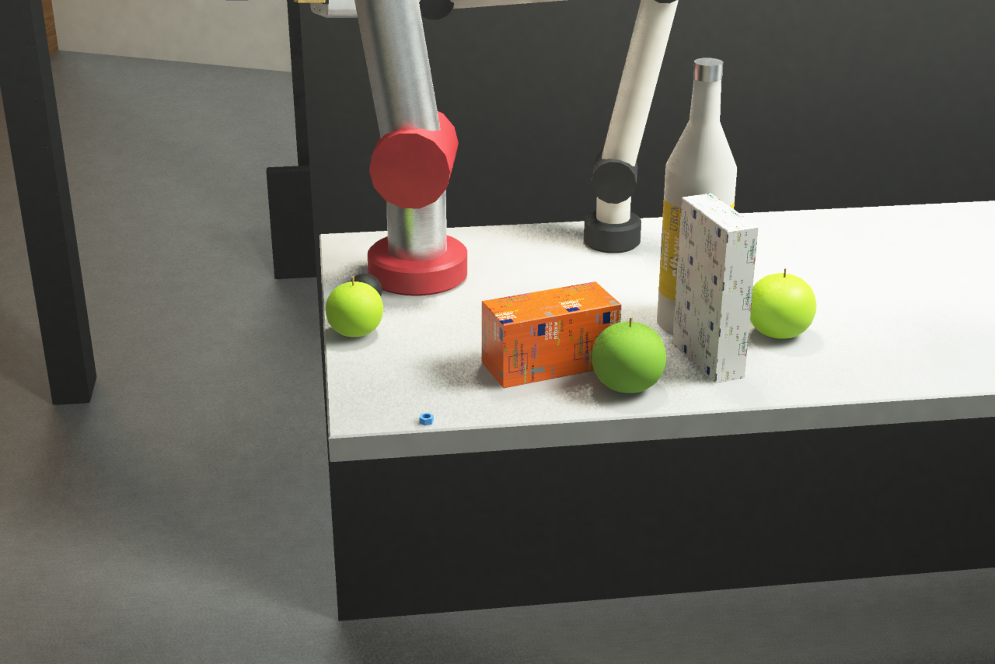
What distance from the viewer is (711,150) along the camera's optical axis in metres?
1.463

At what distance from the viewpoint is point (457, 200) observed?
2.104 metres

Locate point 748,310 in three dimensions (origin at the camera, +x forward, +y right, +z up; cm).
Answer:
(142.6, 25.7, 2.2)

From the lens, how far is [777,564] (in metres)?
2.498

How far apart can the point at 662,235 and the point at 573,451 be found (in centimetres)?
86.2

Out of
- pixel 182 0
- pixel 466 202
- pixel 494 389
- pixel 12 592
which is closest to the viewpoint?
pixel 494 389

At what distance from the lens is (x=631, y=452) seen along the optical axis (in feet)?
7.709

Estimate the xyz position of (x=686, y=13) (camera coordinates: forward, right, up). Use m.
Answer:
(2.021, 0.275, 0.462)

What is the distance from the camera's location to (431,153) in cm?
156.8

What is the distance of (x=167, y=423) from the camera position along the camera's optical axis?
3.031m

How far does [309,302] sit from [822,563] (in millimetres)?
1583

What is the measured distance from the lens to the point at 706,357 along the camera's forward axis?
1.462m

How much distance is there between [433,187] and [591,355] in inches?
11.11

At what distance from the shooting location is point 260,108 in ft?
16.458

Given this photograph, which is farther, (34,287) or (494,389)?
(34,287)

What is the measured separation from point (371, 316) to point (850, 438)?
3.830ft

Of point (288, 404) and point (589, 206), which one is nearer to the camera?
point (589, 206)

